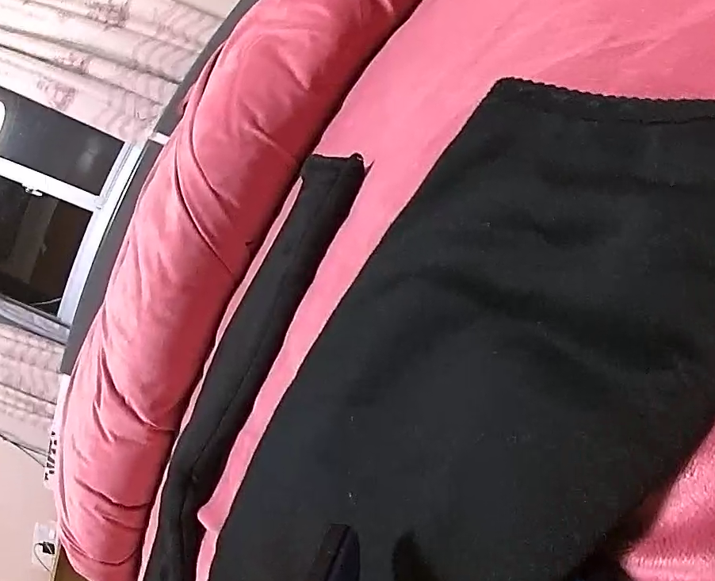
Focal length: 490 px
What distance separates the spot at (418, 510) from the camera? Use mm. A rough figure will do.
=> Roughly 128 mm.
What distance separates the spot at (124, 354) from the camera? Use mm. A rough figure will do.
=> Roughly 621 mm.
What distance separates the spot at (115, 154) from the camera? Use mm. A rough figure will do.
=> Roughly 1812 mm.
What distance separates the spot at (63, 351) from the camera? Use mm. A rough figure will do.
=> Roughly 1724 mm.
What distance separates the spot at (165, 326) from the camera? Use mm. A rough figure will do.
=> Roughly 607 mm.
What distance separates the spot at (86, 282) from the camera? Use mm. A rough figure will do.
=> Roughly 1686 mm.
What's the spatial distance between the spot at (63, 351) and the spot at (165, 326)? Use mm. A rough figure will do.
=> Roughly 1476 mm.
